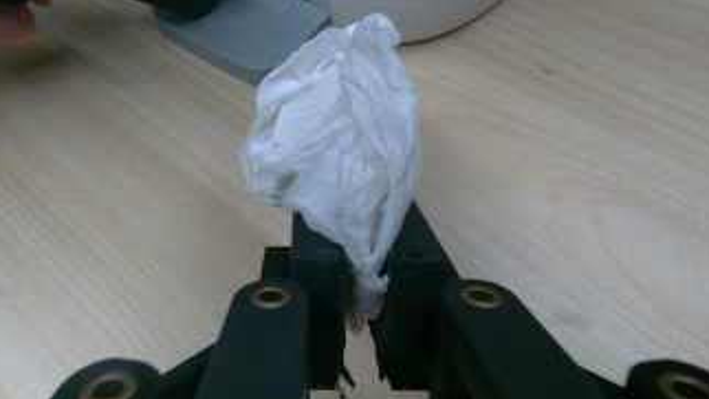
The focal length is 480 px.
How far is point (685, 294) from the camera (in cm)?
13.0
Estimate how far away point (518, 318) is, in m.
0.067
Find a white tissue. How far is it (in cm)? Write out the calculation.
Pixel: (329, 151)
Endpoints: (253, 132), (418, 178)
Size in pixels = √((418 − 253)² + (178 − 132)²) = 171 px
Physical size ≈ 3.3 cm
Depth = focal length × physical size / size in pixels = 480 × 3.3 / 171 = 9.3 cm
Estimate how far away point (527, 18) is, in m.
0.184
